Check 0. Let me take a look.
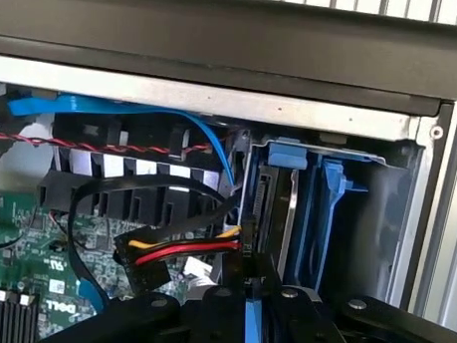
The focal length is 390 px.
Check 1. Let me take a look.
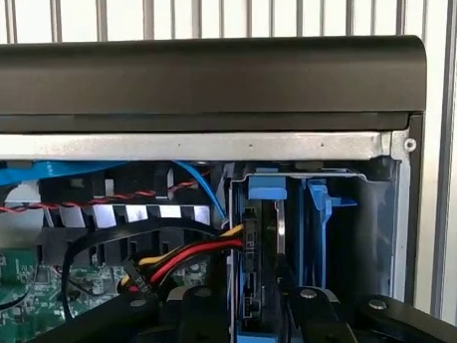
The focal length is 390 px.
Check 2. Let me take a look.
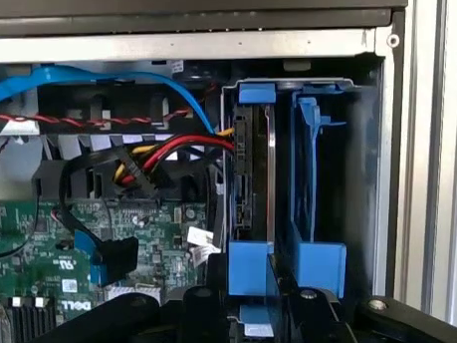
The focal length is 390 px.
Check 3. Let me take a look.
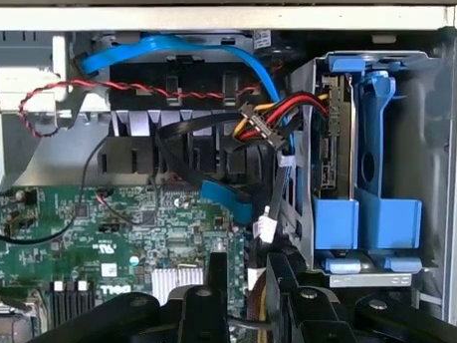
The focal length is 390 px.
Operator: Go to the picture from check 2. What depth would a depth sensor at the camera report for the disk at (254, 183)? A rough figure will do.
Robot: 0.18 m
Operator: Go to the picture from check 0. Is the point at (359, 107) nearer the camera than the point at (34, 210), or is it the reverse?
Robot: the point at (359, 107)
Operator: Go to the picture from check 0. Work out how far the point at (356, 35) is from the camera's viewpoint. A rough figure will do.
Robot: 0.15 m
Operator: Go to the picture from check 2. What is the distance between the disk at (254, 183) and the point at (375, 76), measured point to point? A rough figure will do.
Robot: 0.07 m
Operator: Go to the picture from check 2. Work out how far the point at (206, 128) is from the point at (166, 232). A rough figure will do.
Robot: 0.13 m
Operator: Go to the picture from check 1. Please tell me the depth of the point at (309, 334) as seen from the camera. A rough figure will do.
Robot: 0.09 m
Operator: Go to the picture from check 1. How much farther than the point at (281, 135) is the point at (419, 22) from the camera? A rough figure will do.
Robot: 0.15 m
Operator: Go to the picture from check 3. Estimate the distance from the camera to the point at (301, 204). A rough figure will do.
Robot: 0.24 m
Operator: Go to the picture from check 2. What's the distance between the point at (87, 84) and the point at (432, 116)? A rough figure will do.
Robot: 0.27 m
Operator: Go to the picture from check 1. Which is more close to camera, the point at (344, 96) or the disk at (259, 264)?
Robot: the point at (344, 96)
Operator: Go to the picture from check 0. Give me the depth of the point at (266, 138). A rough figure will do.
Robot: 0.17 m
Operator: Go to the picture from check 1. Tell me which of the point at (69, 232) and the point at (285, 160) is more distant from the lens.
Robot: the point at (69, 232)
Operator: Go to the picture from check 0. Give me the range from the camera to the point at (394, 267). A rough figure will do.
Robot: 0.17 m
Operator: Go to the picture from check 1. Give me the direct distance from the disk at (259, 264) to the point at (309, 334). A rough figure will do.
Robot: 0.09 m
